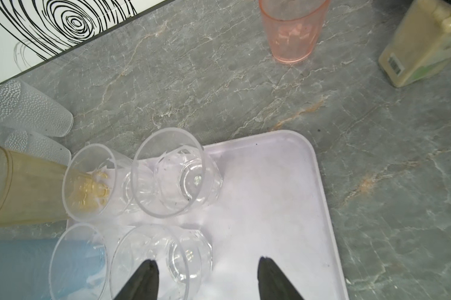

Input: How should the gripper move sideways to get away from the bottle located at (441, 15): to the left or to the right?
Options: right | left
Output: left
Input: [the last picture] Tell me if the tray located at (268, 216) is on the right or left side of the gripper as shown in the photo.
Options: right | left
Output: right
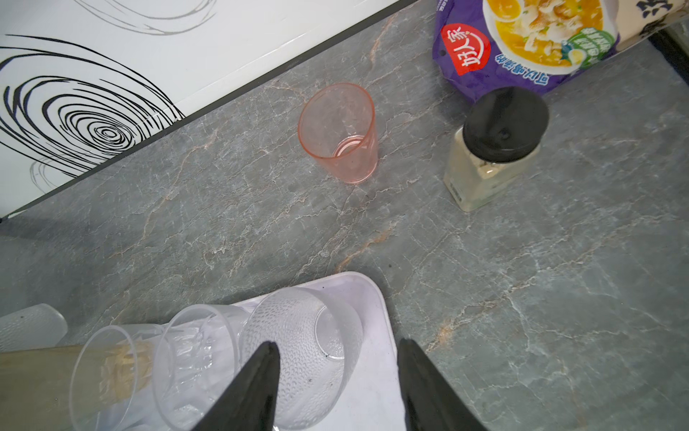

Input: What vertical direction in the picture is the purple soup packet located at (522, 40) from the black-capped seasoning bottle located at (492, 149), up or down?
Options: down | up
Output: up
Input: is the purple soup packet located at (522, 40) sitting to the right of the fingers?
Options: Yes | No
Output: Yes
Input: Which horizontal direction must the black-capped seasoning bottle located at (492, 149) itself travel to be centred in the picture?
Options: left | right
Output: left
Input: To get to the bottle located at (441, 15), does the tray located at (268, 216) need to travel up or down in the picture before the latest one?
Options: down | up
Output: up
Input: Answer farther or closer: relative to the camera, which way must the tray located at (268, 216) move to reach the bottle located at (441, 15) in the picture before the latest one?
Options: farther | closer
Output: closer
